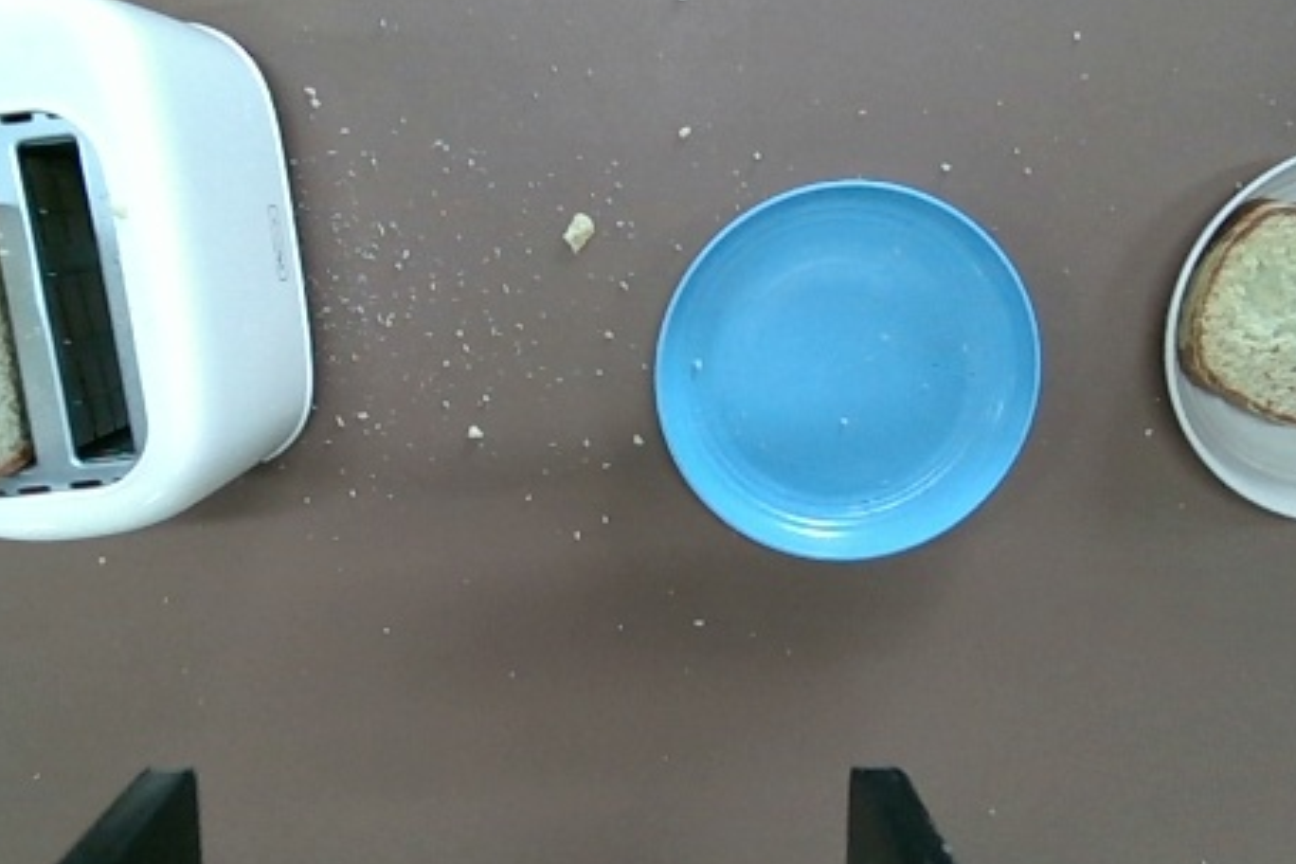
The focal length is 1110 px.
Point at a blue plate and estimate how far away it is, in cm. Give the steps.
Pixel: (851, 356)
Opposite edges: (657, 370), (1038, 370)
Size in pixels = 1038 - 657 = 381 px
Actual size ≈ 19.4 cm
Distance = focal length × actual size / size in pixels = 1110 × 19.4 / 381 = 56.5 cm
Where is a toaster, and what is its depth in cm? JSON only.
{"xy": [112, 129], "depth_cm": 41.9}
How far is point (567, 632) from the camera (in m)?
0.614
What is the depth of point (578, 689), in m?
0.620
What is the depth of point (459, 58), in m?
0.565
